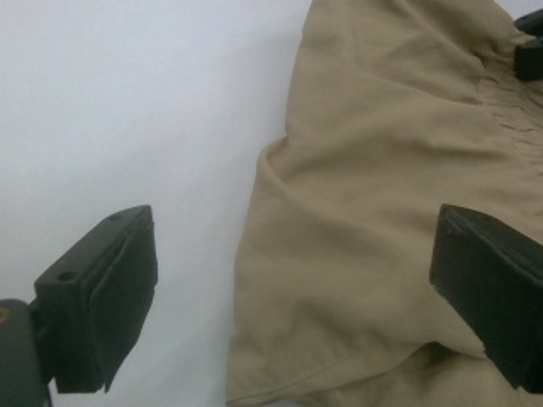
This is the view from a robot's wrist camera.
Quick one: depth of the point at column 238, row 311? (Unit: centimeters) That's 16.0 cm.
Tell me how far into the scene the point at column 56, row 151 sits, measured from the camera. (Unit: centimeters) The depth is 19.4 cm.
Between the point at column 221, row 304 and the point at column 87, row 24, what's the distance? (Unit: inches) That's roughly 9.0 in.
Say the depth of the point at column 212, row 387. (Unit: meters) Estimated at 0.145 m.
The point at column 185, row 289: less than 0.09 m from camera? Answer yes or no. No
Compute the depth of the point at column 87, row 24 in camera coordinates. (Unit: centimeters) That's 26.1 cm.
